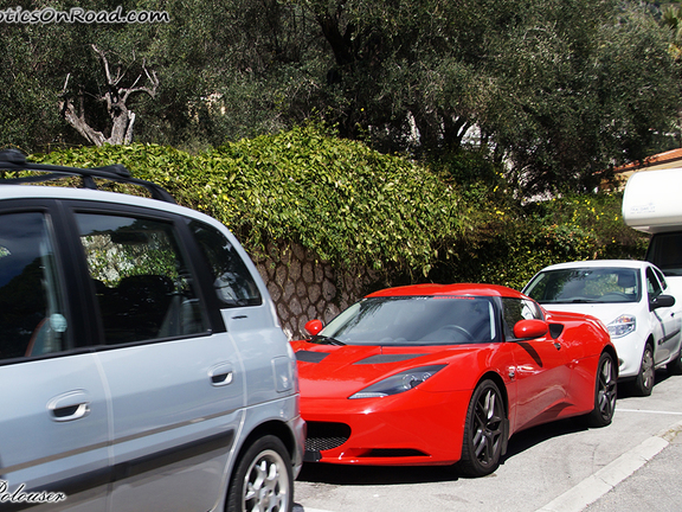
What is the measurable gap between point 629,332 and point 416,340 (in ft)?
13.6

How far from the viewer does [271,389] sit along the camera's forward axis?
3636 mm

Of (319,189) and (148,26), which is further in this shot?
(148,26)

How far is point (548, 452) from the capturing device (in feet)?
19.8

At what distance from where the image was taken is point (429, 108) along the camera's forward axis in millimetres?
13572

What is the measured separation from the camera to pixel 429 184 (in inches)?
472

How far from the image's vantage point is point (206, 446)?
3.11 meters

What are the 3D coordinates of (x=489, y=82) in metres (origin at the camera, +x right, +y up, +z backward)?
(2.77, 3.23, -12.90)

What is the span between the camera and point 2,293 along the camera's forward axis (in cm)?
250

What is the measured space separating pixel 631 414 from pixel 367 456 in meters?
4.18

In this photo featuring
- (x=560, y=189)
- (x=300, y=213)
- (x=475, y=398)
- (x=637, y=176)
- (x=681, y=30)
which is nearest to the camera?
(x=475, y=398)

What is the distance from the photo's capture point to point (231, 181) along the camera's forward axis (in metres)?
8.59

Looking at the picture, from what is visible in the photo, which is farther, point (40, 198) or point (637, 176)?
point (637, 176)

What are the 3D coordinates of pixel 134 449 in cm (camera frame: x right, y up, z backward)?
(-81, -76, -274)

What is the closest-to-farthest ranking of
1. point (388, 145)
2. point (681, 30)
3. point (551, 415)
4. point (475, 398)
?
1. point (475, 398)
2. point (551, 415)
3. point (388, 145)
4. point (681, 30)

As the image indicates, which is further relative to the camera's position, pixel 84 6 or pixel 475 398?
pixel 84 6

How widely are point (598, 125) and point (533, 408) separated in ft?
44.6

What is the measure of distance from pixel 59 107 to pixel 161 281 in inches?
754

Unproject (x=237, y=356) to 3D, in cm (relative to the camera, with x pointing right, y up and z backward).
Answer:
(-51, -49, -342)

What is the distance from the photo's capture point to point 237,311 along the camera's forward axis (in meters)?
3.61

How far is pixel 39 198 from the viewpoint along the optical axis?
2745mm

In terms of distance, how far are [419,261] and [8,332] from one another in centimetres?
945

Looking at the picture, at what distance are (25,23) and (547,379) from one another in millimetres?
15125
